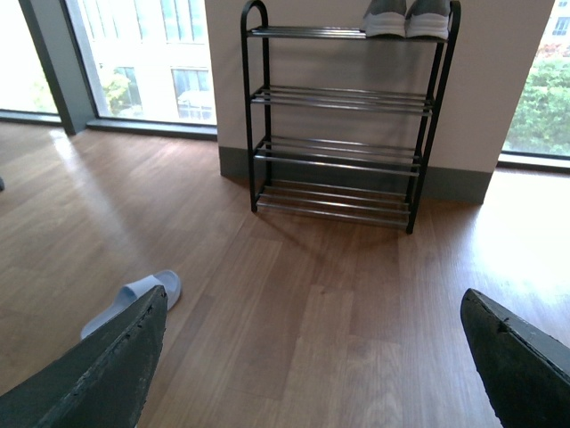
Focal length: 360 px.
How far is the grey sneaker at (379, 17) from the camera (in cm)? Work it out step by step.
Real size ~ 9.2 cm
Edges: (364, 17), (404, 18)
Size in pixels = sqrt((404 - 364)**2 + (18 - 17)**2) = 40 px
Depth = focal length * real size / size in pixels = 360 * 9.2 / 40 = 82.8 cm
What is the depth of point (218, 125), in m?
1.326
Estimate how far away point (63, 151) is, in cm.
155.5
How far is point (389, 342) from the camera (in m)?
0.713
